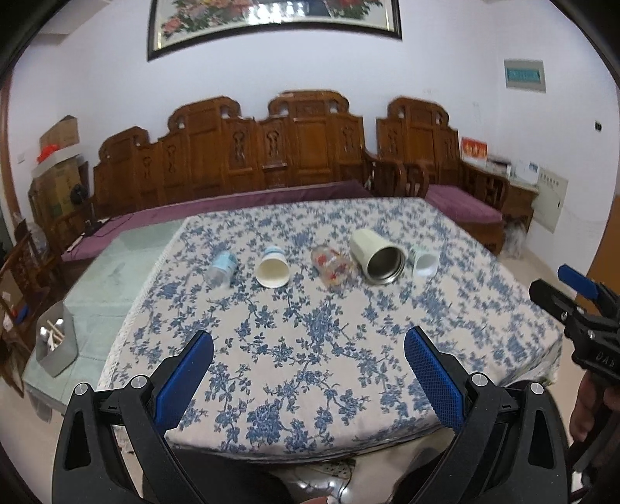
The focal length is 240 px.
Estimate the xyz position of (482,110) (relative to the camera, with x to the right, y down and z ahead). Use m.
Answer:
(1.450, -1.285, 1.282)

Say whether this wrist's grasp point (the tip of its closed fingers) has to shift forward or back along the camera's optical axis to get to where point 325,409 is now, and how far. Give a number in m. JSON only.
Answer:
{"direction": "forward", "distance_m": 0.147}

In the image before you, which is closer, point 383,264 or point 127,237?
point 383,264

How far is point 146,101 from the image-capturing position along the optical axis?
110.2 centimetres

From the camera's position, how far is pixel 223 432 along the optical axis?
0.244m

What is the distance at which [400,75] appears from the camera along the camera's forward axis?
1201mm

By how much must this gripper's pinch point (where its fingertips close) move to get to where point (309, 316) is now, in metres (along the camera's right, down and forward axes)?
(0.000, 0.062, 0.295)

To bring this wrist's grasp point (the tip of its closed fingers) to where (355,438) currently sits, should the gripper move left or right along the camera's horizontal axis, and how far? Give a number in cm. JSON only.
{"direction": "right", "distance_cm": 6.1}

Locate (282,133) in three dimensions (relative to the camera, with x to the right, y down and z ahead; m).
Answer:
(-0.172, -0.829, 1.349)

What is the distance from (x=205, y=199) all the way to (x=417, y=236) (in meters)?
1.267

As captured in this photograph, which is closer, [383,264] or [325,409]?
[325,409]

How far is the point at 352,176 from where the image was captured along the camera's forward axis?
1.478 metres

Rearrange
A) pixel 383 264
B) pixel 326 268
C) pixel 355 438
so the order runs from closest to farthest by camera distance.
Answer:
pixel 355 438
pixel 326 268
pixel 383 264

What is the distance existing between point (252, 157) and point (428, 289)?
1328 mm

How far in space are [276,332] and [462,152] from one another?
1921 millimetres

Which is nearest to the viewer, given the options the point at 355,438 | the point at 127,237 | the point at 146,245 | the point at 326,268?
the point at 355,438

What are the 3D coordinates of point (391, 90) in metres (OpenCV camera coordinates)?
(0.575, -1.208, 1.273)

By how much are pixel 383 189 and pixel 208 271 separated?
3.309 feet

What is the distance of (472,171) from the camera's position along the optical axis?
1326mm

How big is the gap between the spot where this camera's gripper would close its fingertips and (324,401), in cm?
22.3

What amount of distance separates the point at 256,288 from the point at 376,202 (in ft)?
2.042

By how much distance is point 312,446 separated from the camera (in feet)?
0.790

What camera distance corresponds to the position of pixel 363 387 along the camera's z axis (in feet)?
0.997

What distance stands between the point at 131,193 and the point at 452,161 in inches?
95.55

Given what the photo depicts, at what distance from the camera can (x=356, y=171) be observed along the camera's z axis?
1.469 metres

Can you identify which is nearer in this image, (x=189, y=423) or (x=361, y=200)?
(x=189, y=423)

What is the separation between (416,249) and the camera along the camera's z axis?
519 millimetres
